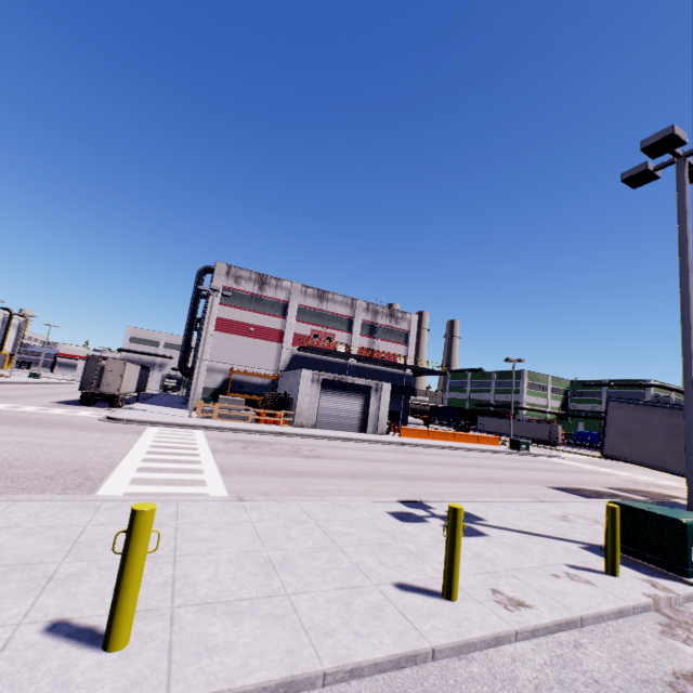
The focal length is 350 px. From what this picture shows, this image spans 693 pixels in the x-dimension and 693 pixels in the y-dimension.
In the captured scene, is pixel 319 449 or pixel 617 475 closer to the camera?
pixel 319 449

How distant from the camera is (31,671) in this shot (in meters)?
2.76

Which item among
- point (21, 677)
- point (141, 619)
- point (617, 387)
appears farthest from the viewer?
point (617, 387)

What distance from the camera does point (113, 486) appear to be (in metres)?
8.41

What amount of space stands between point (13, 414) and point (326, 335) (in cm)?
2667

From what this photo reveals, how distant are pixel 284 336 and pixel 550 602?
112ft

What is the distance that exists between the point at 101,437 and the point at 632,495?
25.1m

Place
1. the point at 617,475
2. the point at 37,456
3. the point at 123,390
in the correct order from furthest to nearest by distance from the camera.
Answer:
the point at 123,390 → the point at 617,475 → the point at 37,456

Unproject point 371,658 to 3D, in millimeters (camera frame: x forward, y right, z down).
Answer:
(3379, 248, 3046)

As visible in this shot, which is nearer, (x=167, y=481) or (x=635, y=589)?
(x=635, y=589)

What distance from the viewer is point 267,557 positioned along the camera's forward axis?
5219 millimetres

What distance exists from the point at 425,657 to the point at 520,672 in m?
1.03

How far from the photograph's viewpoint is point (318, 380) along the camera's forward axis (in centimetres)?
3017

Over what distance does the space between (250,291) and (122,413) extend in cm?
1754

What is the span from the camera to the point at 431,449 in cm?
2727

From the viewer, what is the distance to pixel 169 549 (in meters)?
5.06

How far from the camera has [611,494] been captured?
55.2 feet

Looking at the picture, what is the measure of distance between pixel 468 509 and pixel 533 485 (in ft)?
30.0

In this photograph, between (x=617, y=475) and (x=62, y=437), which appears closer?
(x=62, y=437)

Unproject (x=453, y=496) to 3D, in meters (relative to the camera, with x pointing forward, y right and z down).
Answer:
(12.03, 3.70, 5.21)

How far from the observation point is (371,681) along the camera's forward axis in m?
3.29

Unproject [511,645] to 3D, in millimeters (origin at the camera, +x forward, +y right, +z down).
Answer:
(4086, 1947, 3531)

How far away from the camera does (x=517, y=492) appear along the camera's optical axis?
1431 centimetres
